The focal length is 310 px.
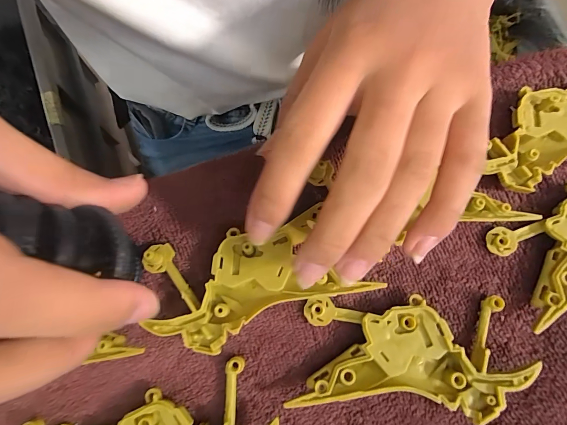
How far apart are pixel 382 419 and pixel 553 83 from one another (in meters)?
0.194

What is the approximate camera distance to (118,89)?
27.2 cm

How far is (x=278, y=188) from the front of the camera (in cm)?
10.9

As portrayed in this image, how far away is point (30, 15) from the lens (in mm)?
398

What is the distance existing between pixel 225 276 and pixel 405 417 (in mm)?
105

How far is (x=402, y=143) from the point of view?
10.2 centimetres

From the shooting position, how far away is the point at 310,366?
14.2 cm

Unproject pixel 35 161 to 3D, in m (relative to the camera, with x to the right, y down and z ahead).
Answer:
(-0.081, -0.016, 0.104)

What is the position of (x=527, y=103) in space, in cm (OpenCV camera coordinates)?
(12.4, -5.5, 15.8)

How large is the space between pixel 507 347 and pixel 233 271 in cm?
13.5

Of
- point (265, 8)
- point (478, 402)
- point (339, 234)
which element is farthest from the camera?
point (265, 8)

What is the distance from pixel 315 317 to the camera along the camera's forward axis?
5.68 inches

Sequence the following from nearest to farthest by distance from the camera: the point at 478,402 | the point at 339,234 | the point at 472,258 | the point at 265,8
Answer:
the point at 339,234 → the point at 478,402 → the point at 472,258 → the point at 265,8

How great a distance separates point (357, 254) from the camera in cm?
11.3

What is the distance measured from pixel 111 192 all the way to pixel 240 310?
73mm

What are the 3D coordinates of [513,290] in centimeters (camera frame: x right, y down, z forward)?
(11.2, 3.9, 14.7)

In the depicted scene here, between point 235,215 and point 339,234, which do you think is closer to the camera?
point 339,234

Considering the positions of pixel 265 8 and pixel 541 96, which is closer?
pixel 541 96

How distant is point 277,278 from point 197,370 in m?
0.057

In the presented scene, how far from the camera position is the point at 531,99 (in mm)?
160

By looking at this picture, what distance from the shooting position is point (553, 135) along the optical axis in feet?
0.512

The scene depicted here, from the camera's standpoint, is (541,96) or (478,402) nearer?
(478,402)

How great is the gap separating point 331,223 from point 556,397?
5.18 inches
